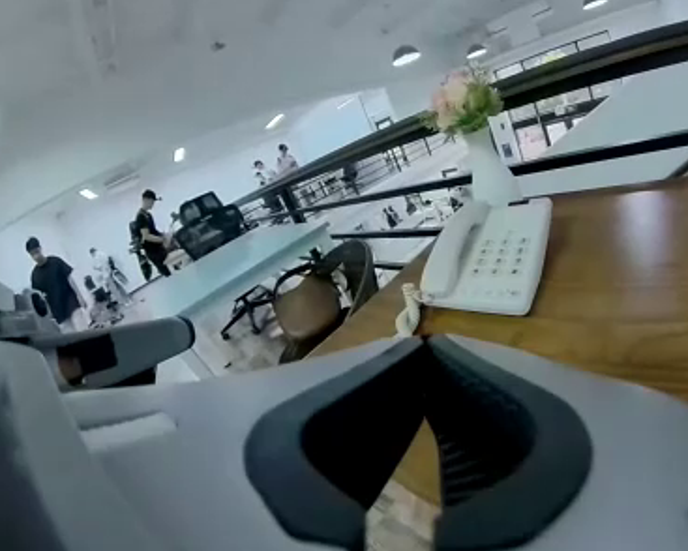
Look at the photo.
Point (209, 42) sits 314.9 cm from the camera.
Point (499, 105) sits 41.2 cm from the camera.
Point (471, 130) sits 46.3 cm from the camera.
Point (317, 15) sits 331.1 cm from the camera.
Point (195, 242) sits 233.8 cm from the camera.
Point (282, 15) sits 316.0 cm from the camera.
